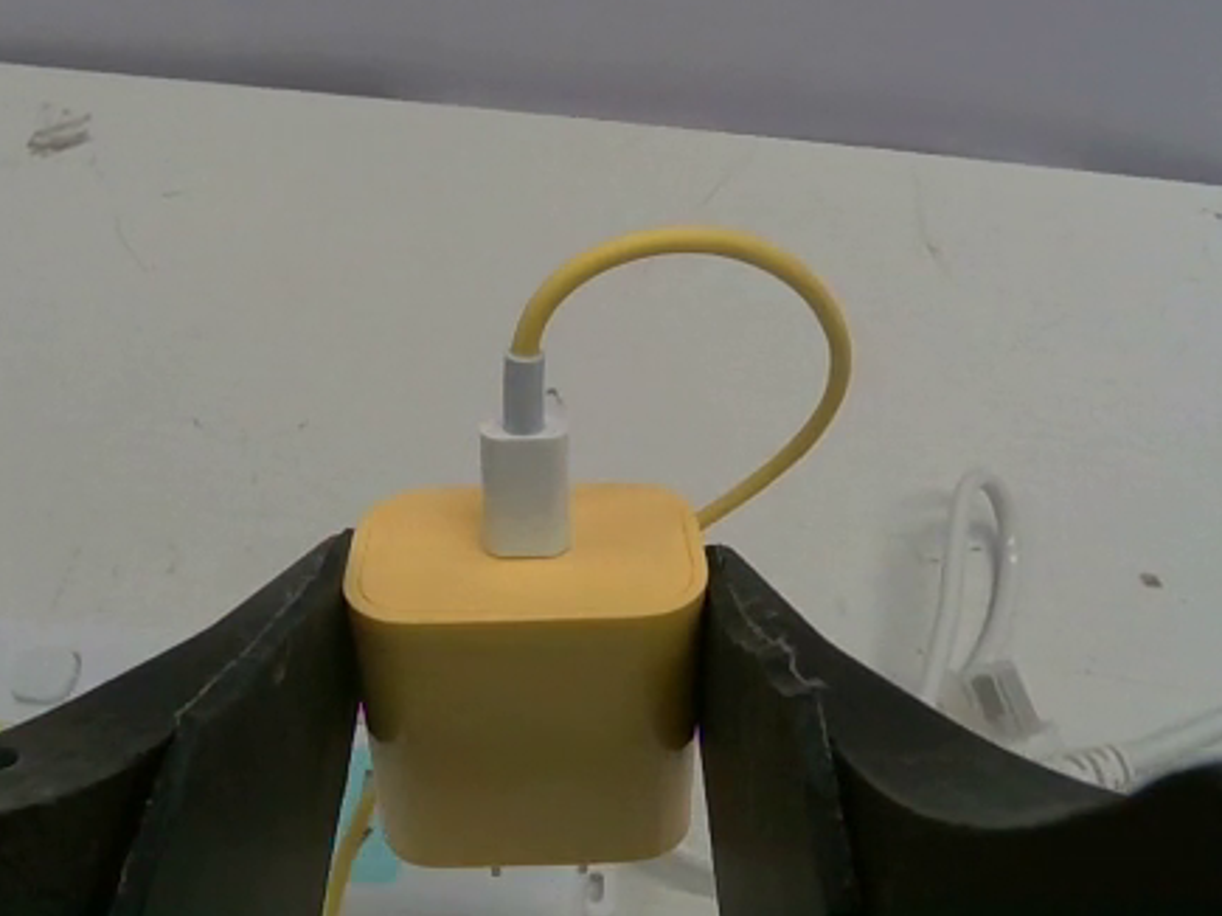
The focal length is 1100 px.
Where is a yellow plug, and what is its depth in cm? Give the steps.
Pixel: (529, 684)
Endpoints: (362, 679), (691, 671)
Size in pixels = sqrt((691 - 362)**2 + (679 - 671)**2) = 329 px
Physical size ~ 3.8 cm
Distance from the camera = focal length * physical size / size in pixels = 1100 * 3.8 / 329 = 12.7 cm
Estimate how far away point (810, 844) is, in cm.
7.5
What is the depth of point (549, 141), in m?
0.488
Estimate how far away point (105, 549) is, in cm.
35.0
